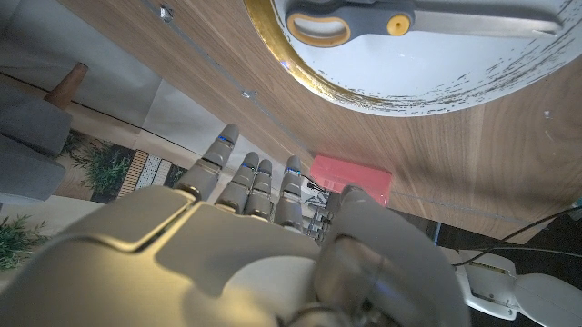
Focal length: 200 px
**i need the depth for the gold-edged plate seen at column 300, row 66
Answer in a sentence.**
The gold-edged plate seen at column 300, row 66 has a depth from the camera of 0.265 m.

**Is the pink block seen at column 351, row 178 less than 0.25 m away from where the picture was taken?**
No

**Say the depth of the surface at column 232, row 71. Answer in a sentence.**
Seen from the camera, the surface at column 232, row 71 lies at a depth of 0.366 m.

**So is the scissors seen at column 365, row 18 further from the camera than 0.082 m, would you say?**
Yes

**Of the surface at column 156, row 133 and the surface at column 299, row 122, which sits deeper in the scene? Answer in a sentence.**
Of the surface at column 156, row 133 and the surface at column 299, row 122, the one farther from the camera is the surface at column 156, row 133.

**How much distance lies between the surface at column 195, row 140 and the pink block seen at column 351, row 178, point to point? Answer in a sentence.**
The Euclidean distance from the surface at column 195, row 140 to the pink block seen at column 351, row 178 measures 0.481 m.

**Which one is more distant from the lens: the surface at column 195, row 140 or the surface at column 168, row 15? Answer in a sentence.**
Measured from the camera, the farther of the surface at column 195, row 140 and the surface at column 168, row 15 is the surface at column 195, row 140.

**Estimate, in the real 3D scene, the distance from the scissors seen at column 365, row 18 to the gold-edged plate seen at column 300, row 66. Answer in a sentence.**
The gold-edged plate seen at column 300, row 66 lies at a distance from the scissors seen at column 365, row 18 of about 0.104 m.

